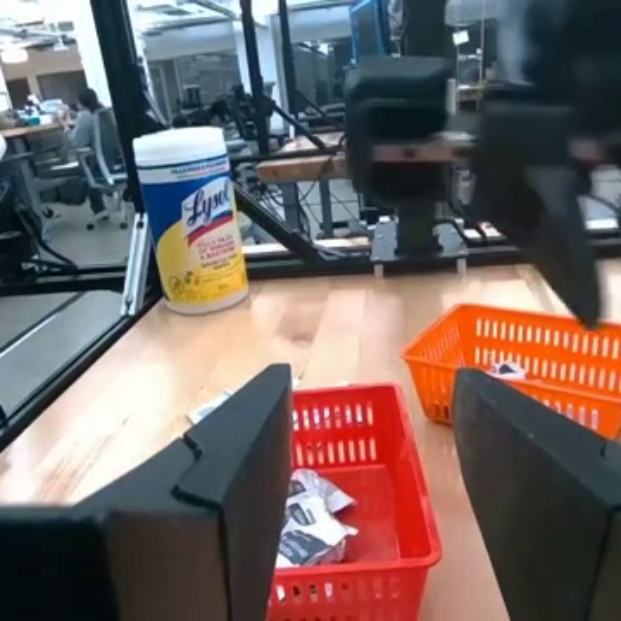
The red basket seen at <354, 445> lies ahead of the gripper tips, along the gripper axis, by 22.9 centimetres.
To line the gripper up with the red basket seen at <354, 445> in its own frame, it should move 1.3 centimetres right and 16.3 centimetres down.
